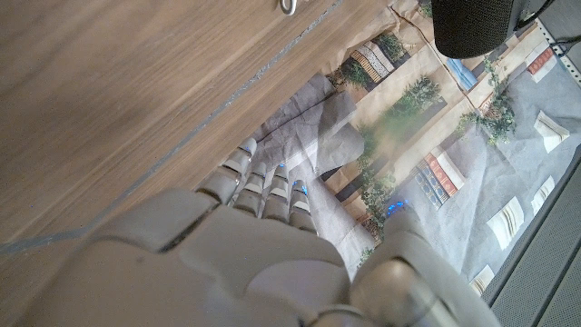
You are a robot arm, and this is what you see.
Question: How far apart are the point at <56, 232> and the point at <66, 14> in real space, point to point?
(A) 9.5 in (B) 6.5 in (C) 13.8 in
Answer: A

Question: What distance separates the point at <535, 47> from the camera?
(A) 21.2 in (B) 42.2 in (C) 29.9 in
Answer: C

Question: So which is further, the point at <66, 14> or the point at <418, 144>?
(A) the point at <66, 14> (B) the point at <418, 144>
Answer: B

Question: From the camera's point of view, how much farther is the point at <408, 95> than the point at <56, 232>?
(A) 38.9 in (B) 25.1 in (C) 16.2 in (D) 10.5 in
Answer: C

